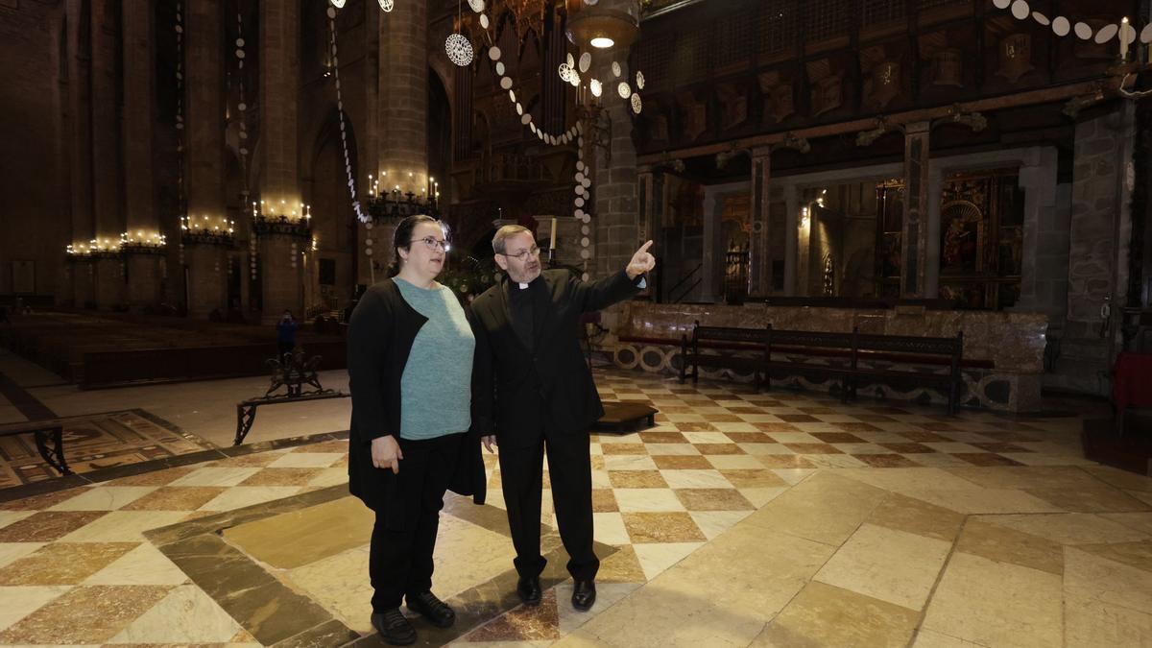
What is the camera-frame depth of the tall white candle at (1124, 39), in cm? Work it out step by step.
Edge pixels: (1126, 17), (1123, 60)
Actual size across the view ~ 34.4 cm
Size in the image = sqrt((1126 - 1123)**2 + (60 - 17)**2) = 43 px
Focal length ~ 540 px
Distance from the camera = focal length * actual size / size in the image = 540 * 34.4 / 43 = 432.0 cm
